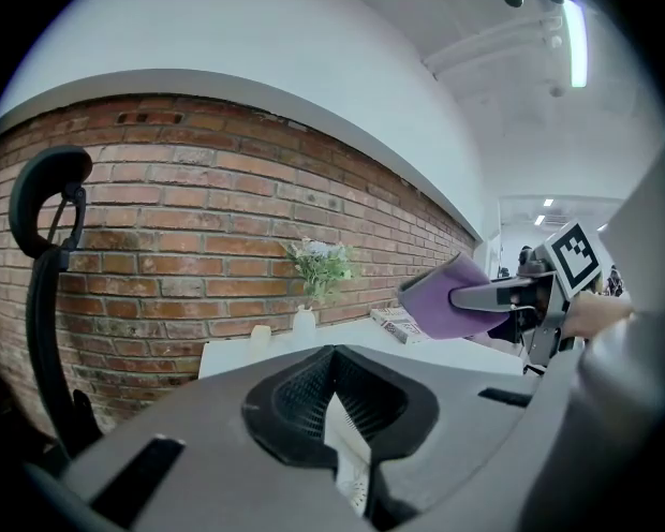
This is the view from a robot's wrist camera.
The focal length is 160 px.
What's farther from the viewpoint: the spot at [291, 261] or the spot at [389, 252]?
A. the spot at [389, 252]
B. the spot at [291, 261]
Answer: A. the spot at [389, 252]
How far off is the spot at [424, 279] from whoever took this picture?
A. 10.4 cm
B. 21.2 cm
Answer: B. 21.2 cm
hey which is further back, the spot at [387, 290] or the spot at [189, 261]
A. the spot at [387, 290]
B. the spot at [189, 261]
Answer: A. the spot at [387, 290]
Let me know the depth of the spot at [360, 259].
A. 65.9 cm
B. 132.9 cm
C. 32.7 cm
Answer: A. 65.9 cm
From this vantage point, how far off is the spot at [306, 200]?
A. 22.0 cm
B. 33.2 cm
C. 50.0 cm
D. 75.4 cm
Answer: C. 50.0 cm
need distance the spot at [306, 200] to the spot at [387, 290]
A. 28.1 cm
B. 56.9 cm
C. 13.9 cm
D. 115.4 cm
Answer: B. 56.9 cm
